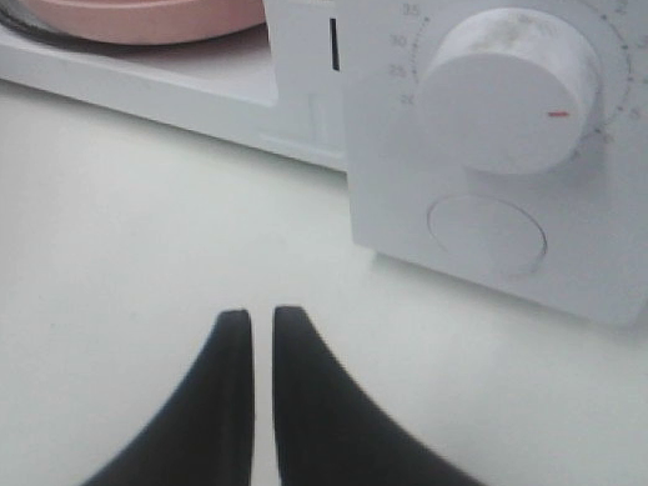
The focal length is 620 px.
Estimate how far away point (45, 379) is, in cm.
24.1
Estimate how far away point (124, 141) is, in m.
0.328
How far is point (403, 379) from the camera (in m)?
0.217
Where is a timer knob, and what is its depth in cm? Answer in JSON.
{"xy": [511, 83], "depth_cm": 13.3}
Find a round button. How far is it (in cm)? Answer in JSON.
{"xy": [486, 233], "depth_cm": 19.3}
